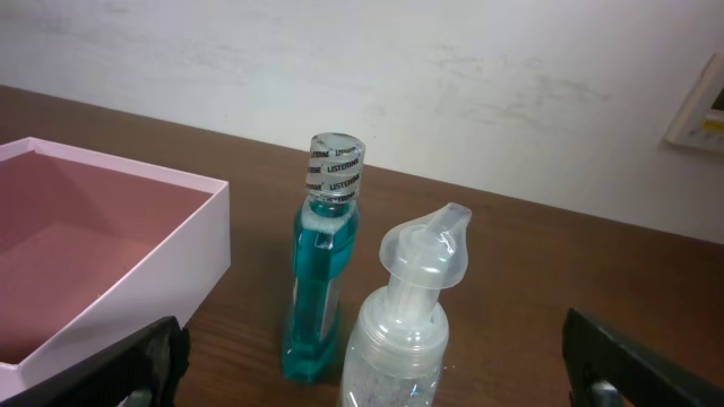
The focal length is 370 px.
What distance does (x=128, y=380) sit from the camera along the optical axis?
0.241ft

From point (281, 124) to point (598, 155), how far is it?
504 mm

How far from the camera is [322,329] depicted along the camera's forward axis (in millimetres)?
242

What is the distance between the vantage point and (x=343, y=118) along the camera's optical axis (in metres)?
0.597

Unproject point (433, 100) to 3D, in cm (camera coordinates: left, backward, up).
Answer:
(-11.4, -55.8, 15.5)

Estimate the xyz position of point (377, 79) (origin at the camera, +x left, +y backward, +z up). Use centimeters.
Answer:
(-2.8, -55.9, 18.6)

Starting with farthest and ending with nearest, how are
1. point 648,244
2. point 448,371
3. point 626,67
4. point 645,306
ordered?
point 648,244
point 626,67
point 645,306
point 448,371

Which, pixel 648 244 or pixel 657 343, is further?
pixel 648 244

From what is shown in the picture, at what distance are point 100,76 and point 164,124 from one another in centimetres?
14.3

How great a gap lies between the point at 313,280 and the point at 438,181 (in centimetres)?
43.8

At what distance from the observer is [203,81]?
2.010 feet

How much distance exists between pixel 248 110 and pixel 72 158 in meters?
0.320

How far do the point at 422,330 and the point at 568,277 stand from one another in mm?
360

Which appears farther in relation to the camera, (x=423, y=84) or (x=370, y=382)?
(x=423, y=84)

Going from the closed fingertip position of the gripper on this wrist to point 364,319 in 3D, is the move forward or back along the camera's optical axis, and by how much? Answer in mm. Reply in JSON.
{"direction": "forward", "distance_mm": 69}

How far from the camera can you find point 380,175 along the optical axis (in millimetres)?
597

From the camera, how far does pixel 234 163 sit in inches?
21.84

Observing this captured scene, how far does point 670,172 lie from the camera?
1.783ft

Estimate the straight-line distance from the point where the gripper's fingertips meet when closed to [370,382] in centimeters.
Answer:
7.5

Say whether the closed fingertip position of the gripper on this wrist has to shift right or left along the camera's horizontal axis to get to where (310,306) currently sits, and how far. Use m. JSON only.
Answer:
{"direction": "left", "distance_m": 0.030}

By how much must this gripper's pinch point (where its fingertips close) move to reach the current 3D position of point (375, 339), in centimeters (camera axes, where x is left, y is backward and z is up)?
(-0.7, -6.1, -2.4)

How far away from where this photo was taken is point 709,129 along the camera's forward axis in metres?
0.498

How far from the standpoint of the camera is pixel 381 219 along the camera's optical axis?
18.96 inches

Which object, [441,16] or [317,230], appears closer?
[317,230]

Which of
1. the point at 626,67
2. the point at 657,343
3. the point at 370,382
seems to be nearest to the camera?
the point at 370,382

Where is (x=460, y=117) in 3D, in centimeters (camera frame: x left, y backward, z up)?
(-15.7, -56.2, 13.1)

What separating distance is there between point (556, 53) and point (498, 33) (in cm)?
8.4
